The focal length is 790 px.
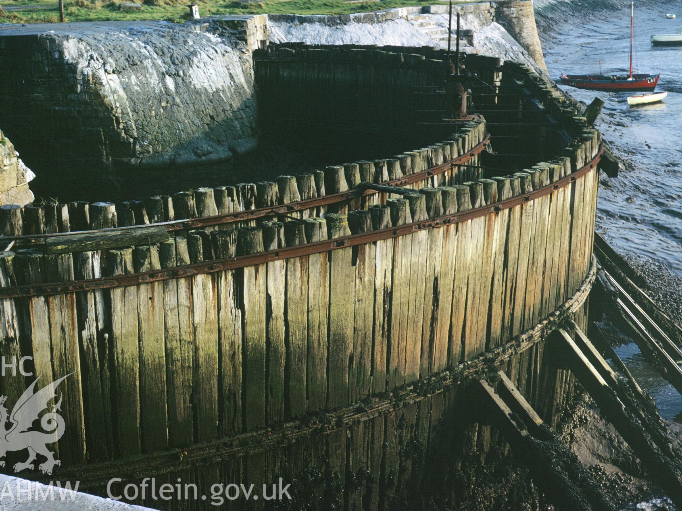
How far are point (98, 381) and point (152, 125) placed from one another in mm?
11941

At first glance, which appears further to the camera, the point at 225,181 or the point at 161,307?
the point at 225,181

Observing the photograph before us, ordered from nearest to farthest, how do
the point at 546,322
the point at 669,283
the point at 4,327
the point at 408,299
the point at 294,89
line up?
the point at 4,327 → the point at 408,299 → the point at 546,322 → the point at 669,283 → the point at 294,89

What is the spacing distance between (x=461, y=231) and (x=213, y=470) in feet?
9.77

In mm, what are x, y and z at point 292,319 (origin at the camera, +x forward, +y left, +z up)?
(6319, 385, -509)

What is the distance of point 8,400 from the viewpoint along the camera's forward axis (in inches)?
223

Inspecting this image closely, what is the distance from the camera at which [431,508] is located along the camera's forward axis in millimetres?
7771

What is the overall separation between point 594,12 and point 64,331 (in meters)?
82.7

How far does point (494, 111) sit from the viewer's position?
1291cm

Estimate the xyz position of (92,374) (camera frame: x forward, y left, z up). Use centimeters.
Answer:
(575, 179, -86)

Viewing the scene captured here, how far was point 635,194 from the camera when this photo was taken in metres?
22.4

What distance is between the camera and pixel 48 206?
6.92m

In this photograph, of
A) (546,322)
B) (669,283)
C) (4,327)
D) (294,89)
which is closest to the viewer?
(4,327)

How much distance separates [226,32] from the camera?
20194 mm

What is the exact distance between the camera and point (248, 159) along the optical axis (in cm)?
1895

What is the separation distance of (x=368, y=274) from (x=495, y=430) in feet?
8.98

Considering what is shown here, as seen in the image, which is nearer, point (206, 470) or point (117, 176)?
point (206, 470)

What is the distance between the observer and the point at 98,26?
19717 mm

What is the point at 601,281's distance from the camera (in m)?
11.2

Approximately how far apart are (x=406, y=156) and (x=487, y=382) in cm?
301

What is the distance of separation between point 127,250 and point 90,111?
11.3m

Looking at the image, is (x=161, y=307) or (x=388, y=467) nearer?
(x=161, y=307)

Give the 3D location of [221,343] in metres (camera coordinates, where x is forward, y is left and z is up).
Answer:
(6.09, 0.91, -0.67)
